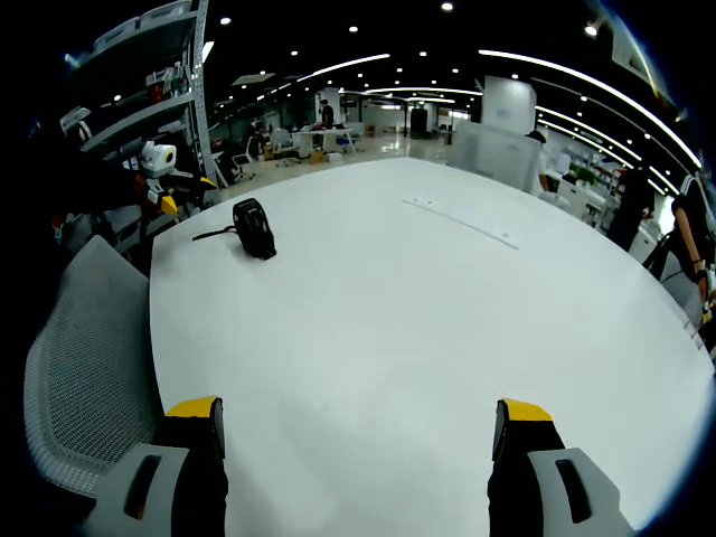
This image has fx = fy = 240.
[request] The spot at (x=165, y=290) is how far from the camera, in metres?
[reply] 0.304 metres
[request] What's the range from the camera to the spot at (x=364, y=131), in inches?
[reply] 192.5 inches
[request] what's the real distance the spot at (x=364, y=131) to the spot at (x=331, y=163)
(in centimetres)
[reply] 231.2 centimetres
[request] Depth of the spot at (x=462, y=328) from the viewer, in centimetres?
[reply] 25.0 centimetres
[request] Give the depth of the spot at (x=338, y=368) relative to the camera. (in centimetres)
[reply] 21.6 centimetres
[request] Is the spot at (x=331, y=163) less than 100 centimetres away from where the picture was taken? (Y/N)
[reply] N
